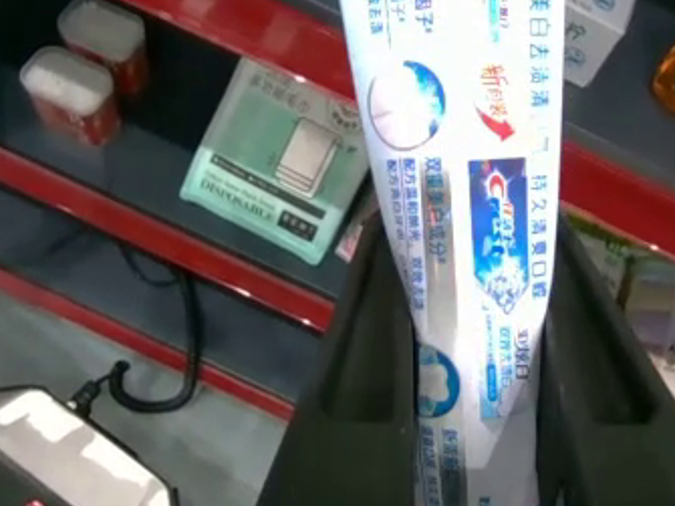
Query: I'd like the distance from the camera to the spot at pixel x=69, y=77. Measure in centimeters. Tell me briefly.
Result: 73.7 cm, roughly.
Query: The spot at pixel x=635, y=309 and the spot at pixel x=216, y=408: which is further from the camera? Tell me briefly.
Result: The farther one is the spot at pixel x=216, y=408.
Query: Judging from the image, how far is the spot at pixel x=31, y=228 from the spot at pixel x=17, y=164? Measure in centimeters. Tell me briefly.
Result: roughly 39.2 cm
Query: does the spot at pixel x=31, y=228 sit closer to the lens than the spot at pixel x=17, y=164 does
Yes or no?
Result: No.
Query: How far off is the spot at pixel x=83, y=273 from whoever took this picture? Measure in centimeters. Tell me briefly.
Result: Roughly 114.1 cm.
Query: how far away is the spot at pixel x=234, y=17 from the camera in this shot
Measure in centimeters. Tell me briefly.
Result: About 39.1 cm.
